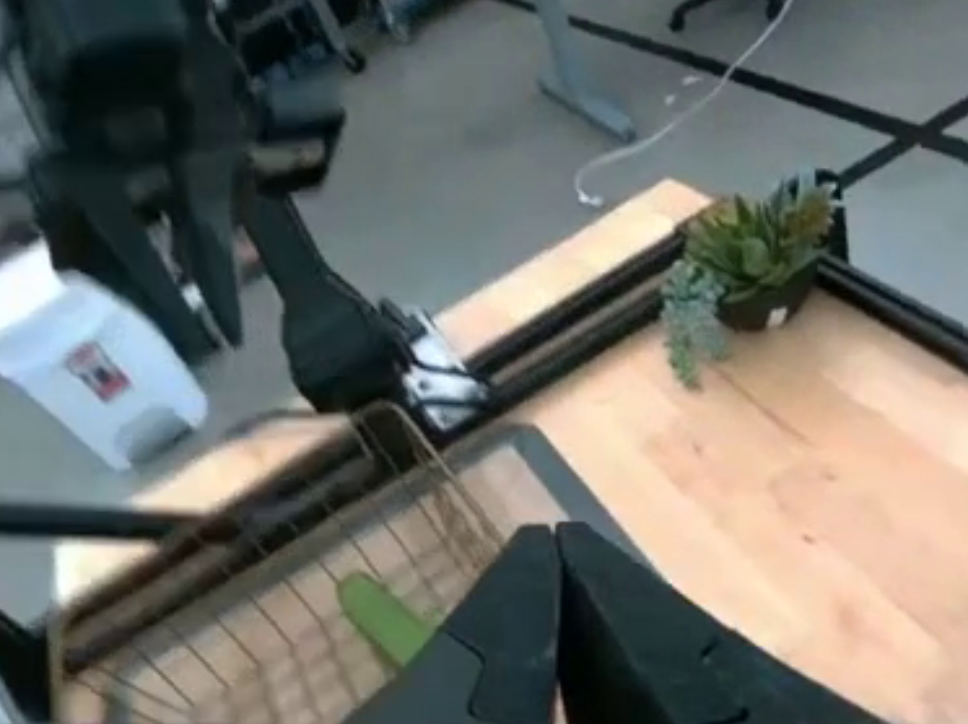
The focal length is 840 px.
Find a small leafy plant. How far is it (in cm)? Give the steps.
Location: (756, 240)
Opposite edges: (667, 332), (814, 177)
Size in pixels = sqrt((814 - 667)**2 + (332 - 177)**2) = 214 px
True size ~ 15.9 cm
Distance = focal length * true size / size in pixels = 840 * 15.9 / 214 = 62.4 cm
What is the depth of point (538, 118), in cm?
302.9
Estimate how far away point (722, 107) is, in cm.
260.1
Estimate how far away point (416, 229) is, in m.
2.79
